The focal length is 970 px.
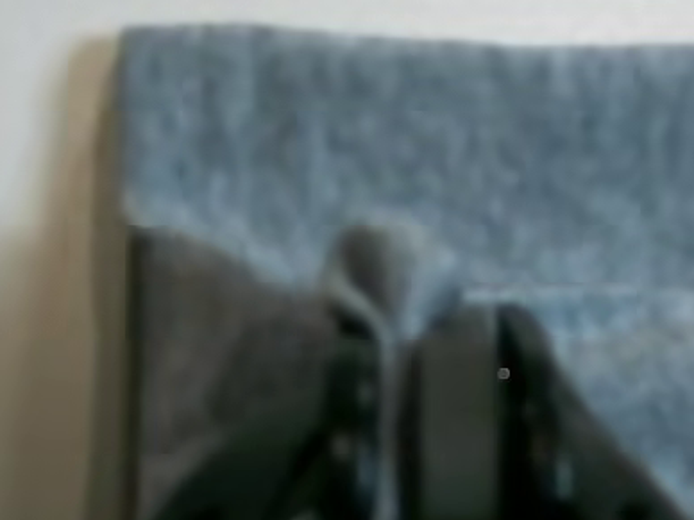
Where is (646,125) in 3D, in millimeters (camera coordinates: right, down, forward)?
(45, -20, 147)

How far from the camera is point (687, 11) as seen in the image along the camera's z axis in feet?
0.544

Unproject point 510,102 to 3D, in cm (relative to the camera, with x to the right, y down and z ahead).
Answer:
(2.4, -2.3, 14.7)

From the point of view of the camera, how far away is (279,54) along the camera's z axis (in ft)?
0.487

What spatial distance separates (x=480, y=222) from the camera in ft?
0.481

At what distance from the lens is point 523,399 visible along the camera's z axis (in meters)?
0.102

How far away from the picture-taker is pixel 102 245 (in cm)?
15.7

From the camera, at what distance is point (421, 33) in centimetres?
16.4

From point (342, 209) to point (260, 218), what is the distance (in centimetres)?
1.2

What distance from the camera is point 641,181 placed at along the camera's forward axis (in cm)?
14.7

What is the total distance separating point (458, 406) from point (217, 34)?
7.6cm

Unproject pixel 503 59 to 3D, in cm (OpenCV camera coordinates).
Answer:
(2.3, -2.9, 14.8)

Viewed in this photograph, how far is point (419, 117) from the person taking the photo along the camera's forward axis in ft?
0.482

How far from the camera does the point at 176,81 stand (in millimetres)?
150
